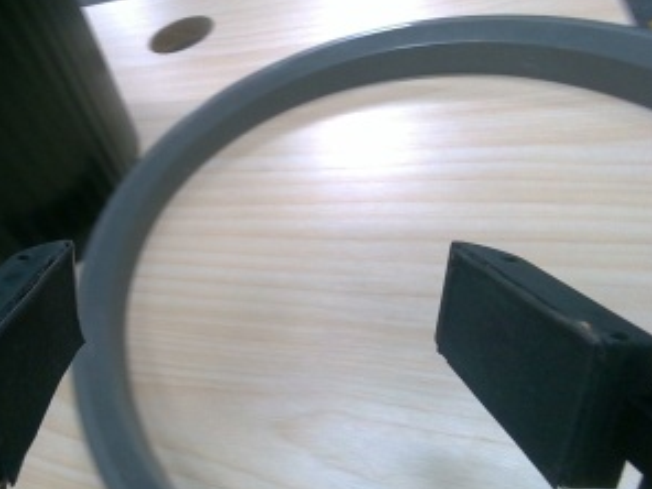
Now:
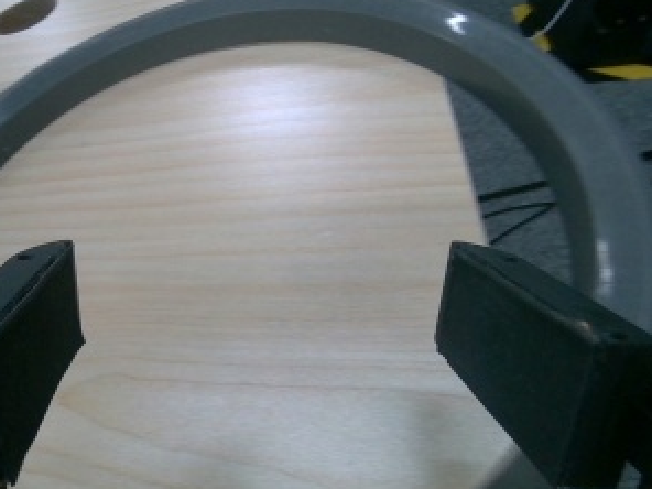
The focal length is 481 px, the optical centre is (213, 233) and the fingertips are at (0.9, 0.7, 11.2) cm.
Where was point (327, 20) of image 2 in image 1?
[529, 55]
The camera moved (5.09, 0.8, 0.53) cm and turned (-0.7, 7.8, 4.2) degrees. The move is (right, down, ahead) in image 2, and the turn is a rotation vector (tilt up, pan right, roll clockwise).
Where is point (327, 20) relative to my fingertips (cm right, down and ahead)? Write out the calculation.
In image 1: (529, 55)
Lens distortion: small
With the camera's turn undone = (529, 55) rotated by (0.7, -7.8, -4.2) degrees = (431, 43)
Disparity in x = 431 - 327 = 104 px
Pixels from centre = 431 - 213 = 218 px
Depth = (focal length * move right - pixels from centre * move ahead) / disparity = (481 * 5.09 - 218 * 0.53) / 104 = (2448.29 - 115.54) / 104 = 2332.75 / 104 = 22.4 cm
Right of the camera = (x - centre x) * depth / focal length = (327 - 213) * 22.4 / 481 = 5.3 cm
Down from the camera = (y - centre y) * depth / focal length = (20 - 233) * 22.4 / 481 = -9.9 cm
From the fingertips = (right, down, depth) - fingertips = (5.3, -9.9, 22.4) - (0.9, 0.7, 11.2) = (4.4, -10.6, 11.2) cm
Would the fingertips close on that exact spot? no
